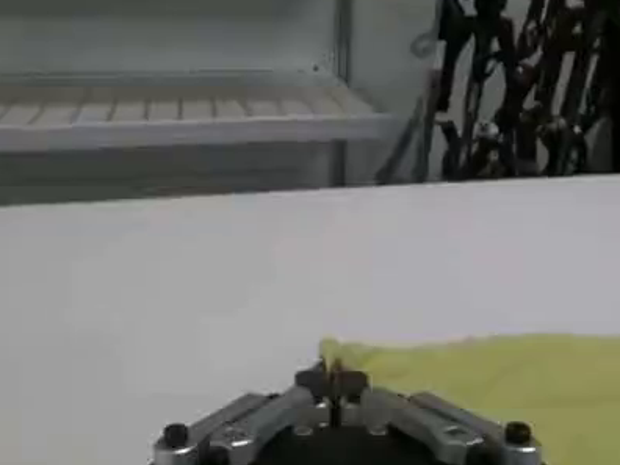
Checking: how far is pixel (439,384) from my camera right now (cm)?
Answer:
24.3 cm
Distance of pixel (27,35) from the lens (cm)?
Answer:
104.5 cm
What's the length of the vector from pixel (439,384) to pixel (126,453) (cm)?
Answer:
14.2 cm
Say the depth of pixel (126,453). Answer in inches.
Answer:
8.0 in
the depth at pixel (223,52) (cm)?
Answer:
114.8 cm
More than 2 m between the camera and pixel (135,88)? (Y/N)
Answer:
N
